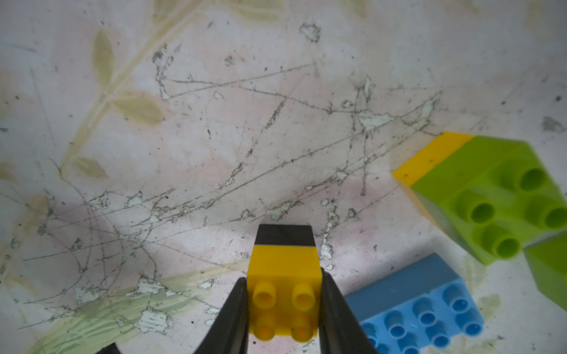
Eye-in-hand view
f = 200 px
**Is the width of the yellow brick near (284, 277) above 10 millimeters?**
Yes

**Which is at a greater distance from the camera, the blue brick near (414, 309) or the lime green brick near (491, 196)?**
The blue brick

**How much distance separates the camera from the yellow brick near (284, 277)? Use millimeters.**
About 80 millimeters

